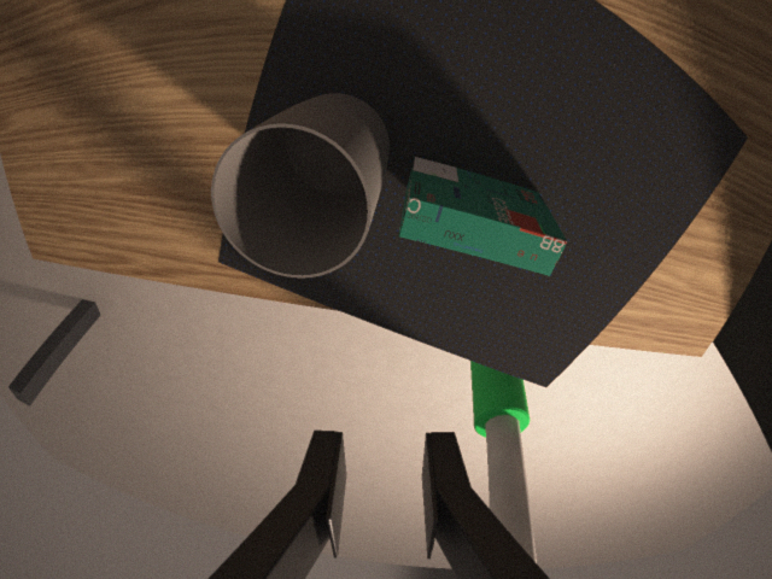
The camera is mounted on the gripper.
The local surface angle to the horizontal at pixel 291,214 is 89 deg.
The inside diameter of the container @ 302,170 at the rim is 4 inches.
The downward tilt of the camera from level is 53 deg.
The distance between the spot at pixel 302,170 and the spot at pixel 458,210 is 7 inches.
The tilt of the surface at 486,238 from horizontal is 0 deg.
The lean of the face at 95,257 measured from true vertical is 90 deg.
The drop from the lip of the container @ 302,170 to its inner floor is 6 inches.
